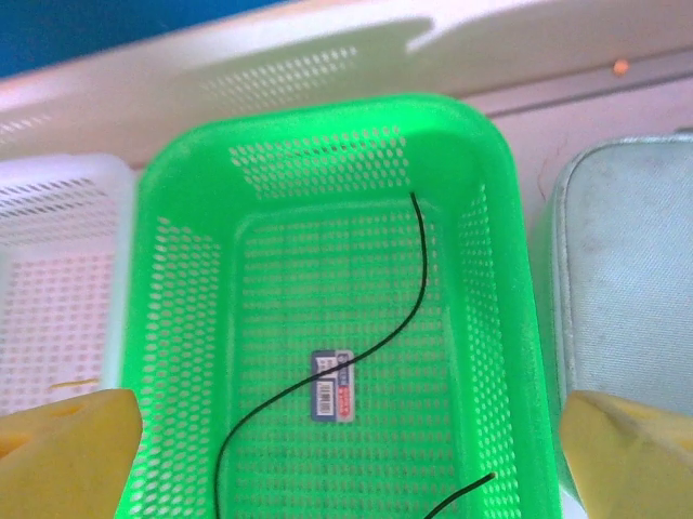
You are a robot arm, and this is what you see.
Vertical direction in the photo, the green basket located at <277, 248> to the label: down.
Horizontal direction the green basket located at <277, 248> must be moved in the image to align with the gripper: right.
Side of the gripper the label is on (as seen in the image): left
